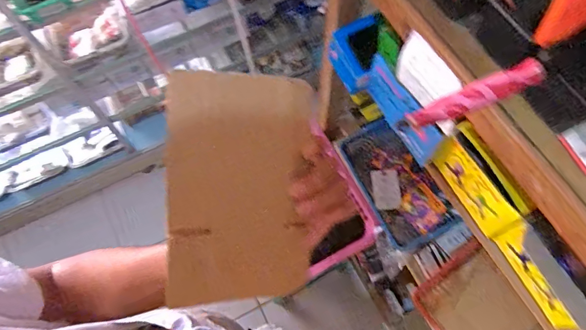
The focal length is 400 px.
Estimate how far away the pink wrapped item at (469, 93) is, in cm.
36.6
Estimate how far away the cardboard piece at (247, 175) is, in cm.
30.6
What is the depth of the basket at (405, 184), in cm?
91.7
